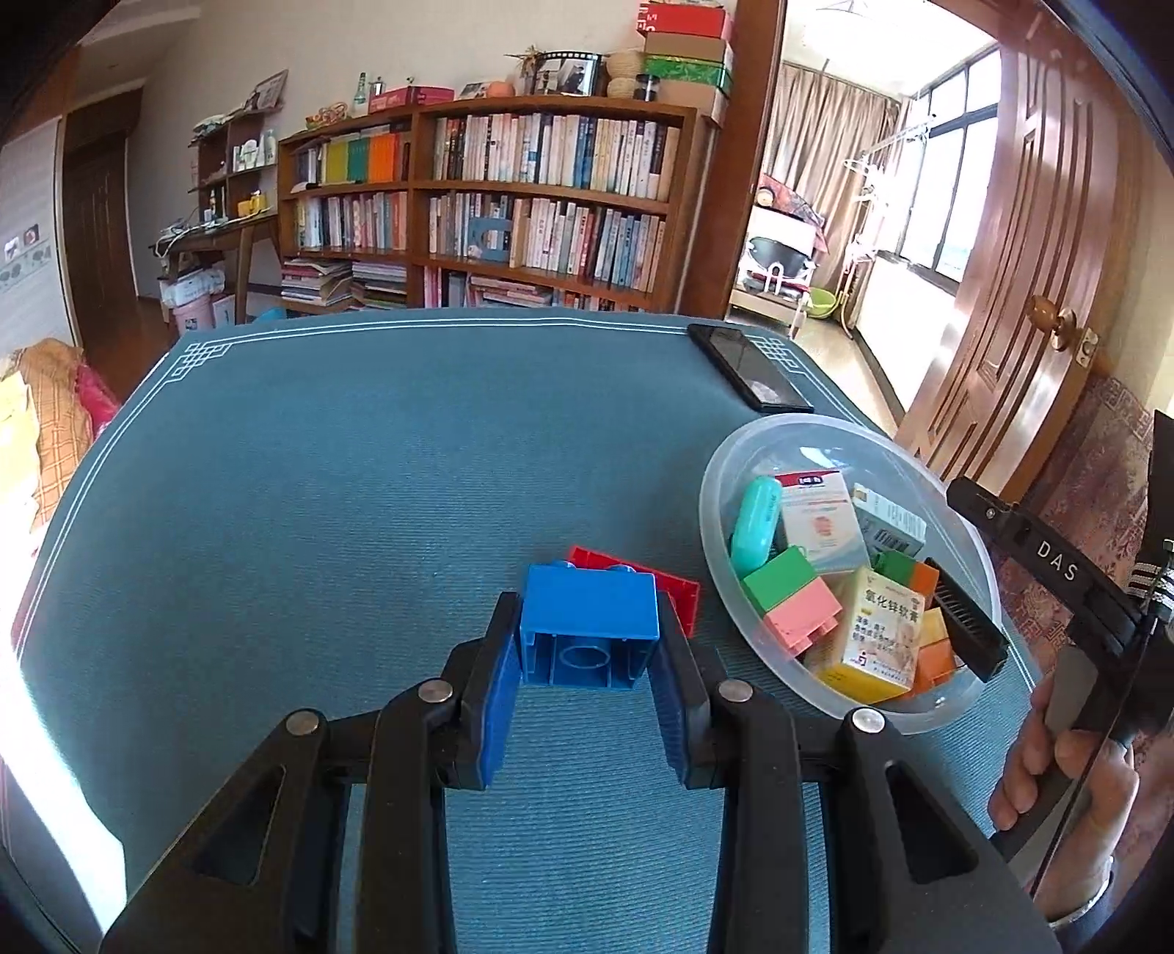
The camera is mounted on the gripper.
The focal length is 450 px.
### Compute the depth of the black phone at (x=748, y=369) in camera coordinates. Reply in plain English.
The camera sees the black phone at (x=748, y=369) at a depth of 0.422 m.

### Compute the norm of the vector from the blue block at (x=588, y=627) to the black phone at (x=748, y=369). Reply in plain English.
The blue block at (x=588, y=627) and the black phone at (x=748, y=369) are 0.396 m apart.

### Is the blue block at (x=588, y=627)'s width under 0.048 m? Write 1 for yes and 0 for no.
1

